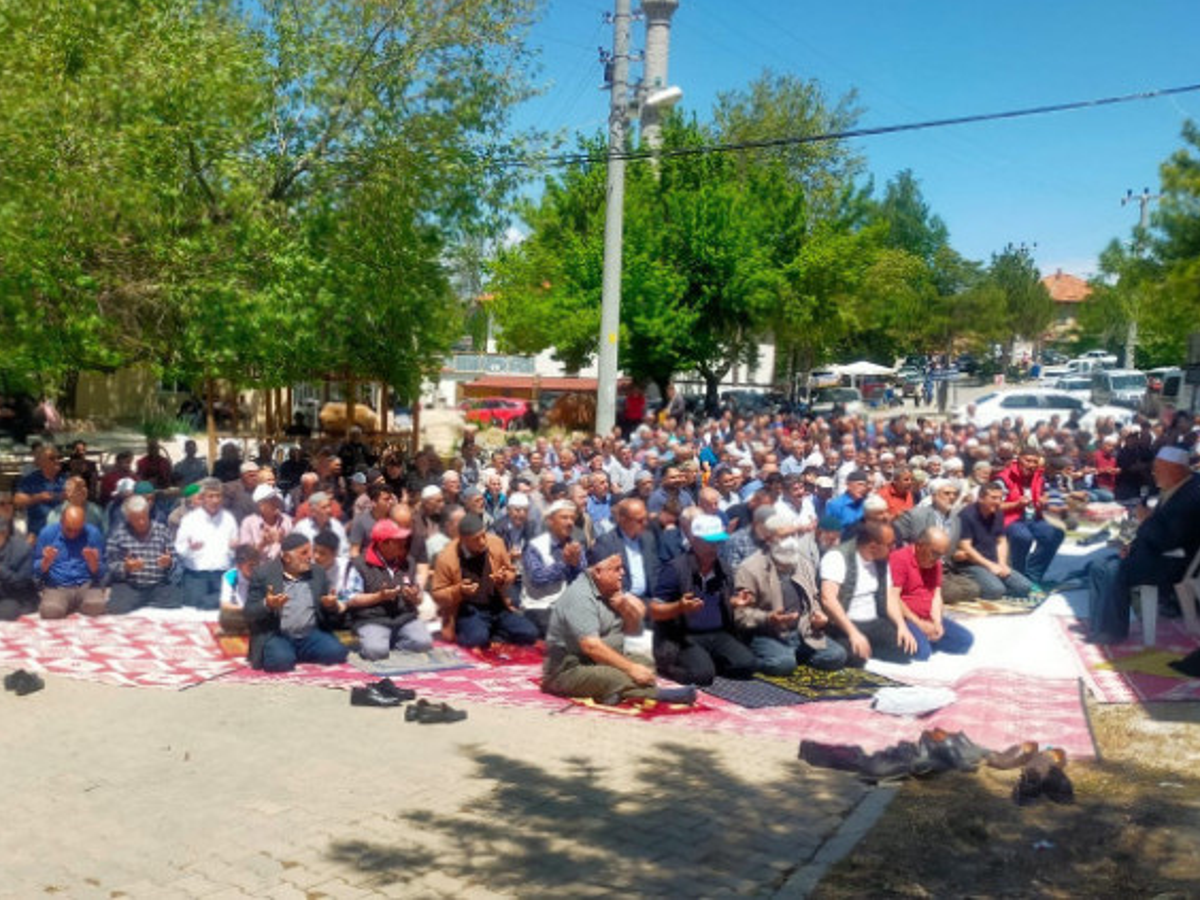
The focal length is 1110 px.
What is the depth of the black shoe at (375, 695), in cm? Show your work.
Opposite edges: (348, 697), (403, 699)
Real span across the line of sight ~ 37.1 cm
Span in pixels = sqrt((403 - 348)**2 + (699 - 697)**2) = 55 px
Distance = focal length * real span / span in pixels = 1110 * 37.1 / 55 = 748.7 cm
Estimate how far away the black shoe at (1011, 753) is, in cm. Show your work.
Opposite edges: (984, 764), (1040, 749)
Real span across the line of sight ~ 31.8 cm
Span in pixels = sqrt((1040 - 984)**2 + (764 - 749)**2) = 58 px
Distance = focal length * real span / span in pixels = 1110 * 31.8 / 58 = 608.6 cm
